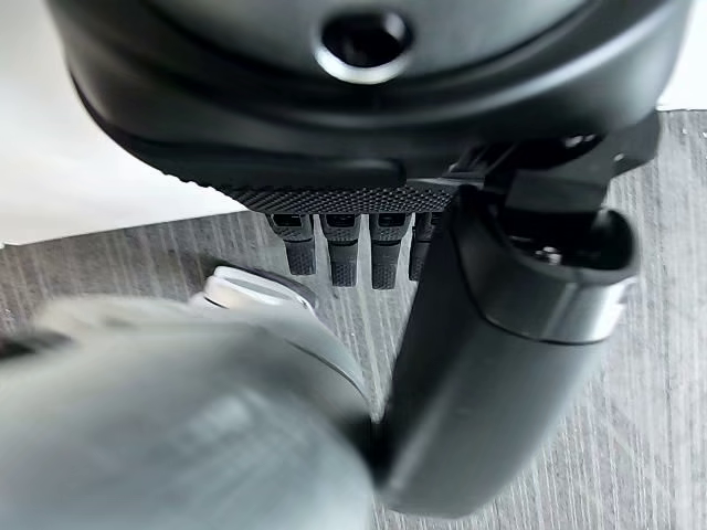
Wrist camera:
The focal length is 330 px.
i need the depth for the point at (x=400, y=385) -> 8.0 cm.
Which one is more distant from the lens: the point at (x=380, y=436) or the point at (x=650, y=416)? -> The point at (x=650, y=416).
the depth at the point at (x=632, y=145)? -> 5.2 cm.
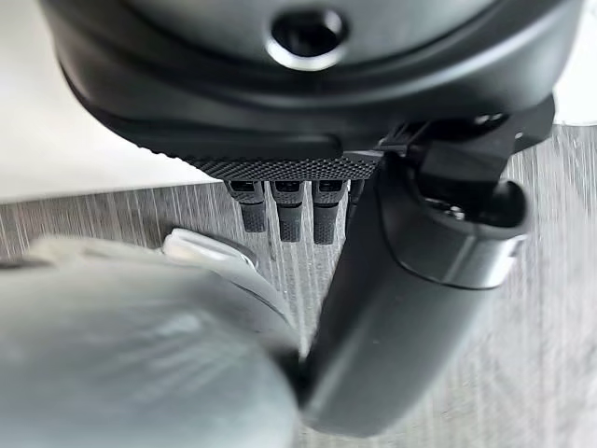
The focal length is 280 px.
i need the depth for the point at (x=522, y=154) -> 65.2 cm.
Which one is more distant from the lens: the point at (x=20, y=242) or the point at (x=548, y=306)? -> The point at (x=548, y=306).
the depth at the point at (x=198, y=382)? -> 7.6 cm.
